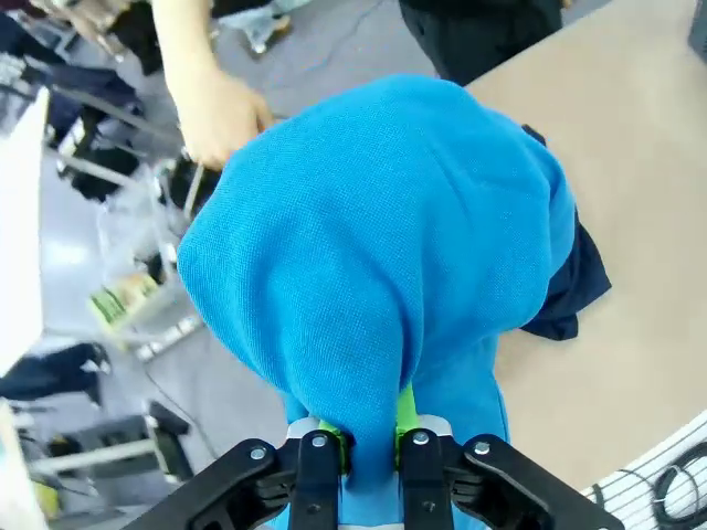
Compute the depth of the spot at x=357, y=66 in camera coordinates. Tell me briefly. About 1646 millimeters from the camera.
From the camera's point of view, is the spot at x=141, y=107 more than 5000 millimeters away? No
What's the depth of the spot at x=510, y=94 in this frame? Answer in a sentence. I'd say 527 millimeters.
